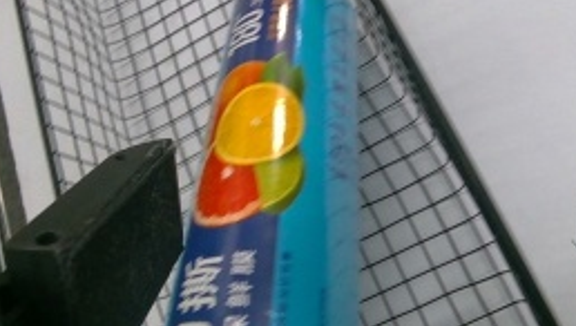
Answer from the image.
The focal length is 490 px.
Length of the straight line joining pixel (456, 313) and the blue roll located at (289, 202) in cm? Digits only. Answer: 11
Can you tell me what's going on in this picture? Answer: A blue package with fruit pictures and Chinese writing lies in a dark wire basket on a pale surface, with a black gripper part at the left.
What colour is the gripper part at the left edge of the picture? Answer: Black
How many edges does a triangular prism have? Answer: Nine edges
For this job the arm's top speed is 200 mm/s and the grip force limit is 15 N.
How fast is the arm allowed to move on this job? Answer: The arm may move at up to 200 mm/s.
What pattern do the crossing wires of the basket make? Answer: Grid
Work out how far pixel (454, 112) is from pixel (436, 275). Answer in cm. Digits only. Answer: 8
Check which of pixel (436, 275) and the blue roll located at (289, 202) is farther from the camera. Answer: pixel (436, 275)
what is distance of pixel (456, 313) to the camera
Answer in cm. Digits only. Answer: 21
